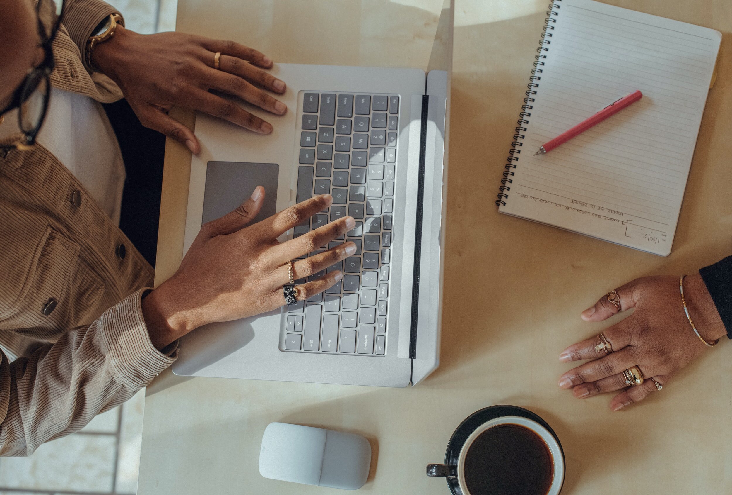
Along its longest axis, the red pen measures 13.1 cm.
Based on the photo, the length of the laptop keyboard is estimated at 26.9 cm.
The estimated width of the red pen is 1.0 cm.
